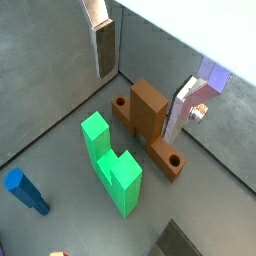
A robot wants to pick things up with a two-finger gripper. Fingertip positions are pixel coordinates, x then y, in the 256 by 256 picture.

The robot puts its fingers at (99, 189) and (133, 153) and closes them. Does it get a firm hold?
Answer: Yes

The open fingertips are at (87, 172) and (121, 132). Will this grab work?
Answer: Yes

